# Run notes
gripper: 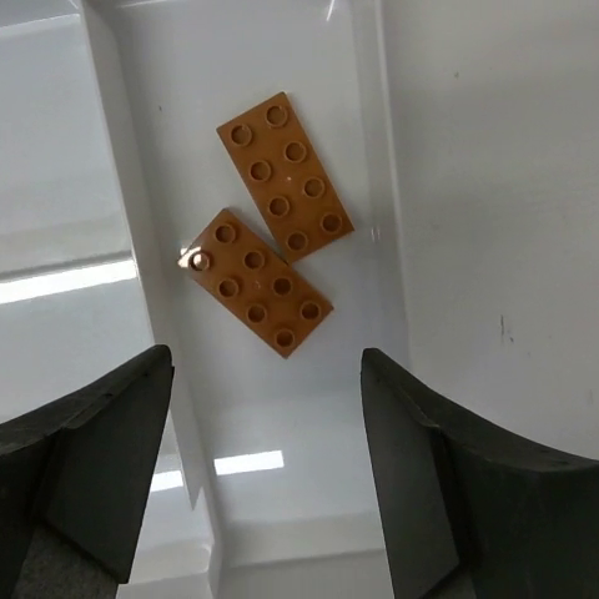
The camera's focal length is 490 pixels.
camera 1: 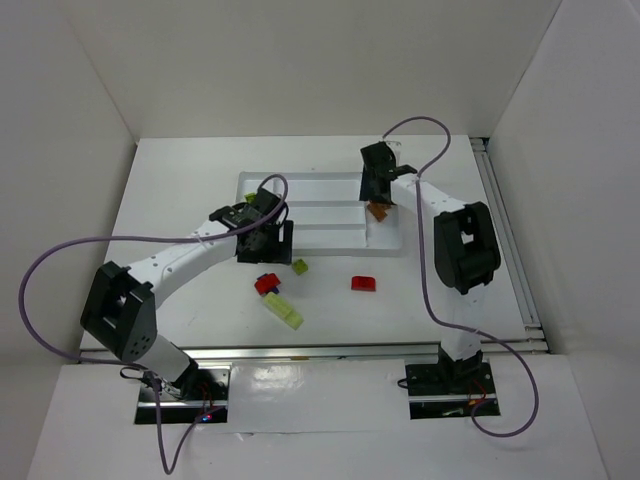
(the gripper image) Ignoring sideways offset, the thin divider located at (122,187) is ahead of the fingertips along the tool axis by 0.09 metres.
